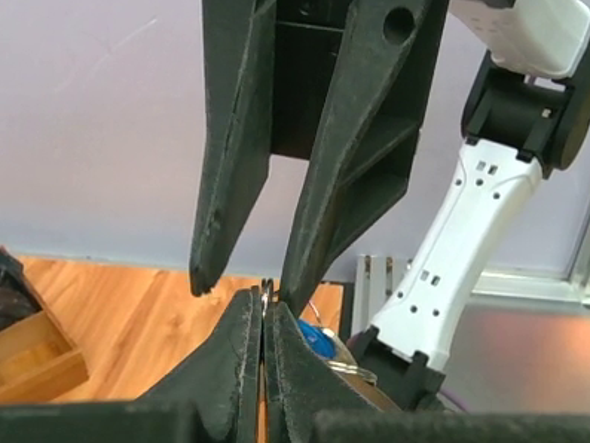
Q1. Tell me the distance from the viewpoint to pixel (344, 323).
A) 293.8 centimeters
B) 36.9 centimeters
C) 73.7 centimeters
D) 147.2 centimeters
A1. C)

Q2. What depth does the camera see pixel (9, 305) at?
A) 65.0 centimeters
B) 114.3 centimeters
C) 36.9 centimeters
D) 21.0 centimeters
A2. A)

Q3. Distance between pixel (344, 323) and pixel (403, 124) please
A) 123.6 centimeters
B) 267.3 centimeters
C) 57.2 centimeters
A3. C)

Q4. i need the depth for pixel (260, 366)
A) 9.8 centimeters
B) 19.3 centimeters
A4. A)

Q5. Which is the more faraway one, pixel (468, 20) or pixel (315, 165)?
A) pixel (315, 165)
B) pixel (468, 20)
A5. B)

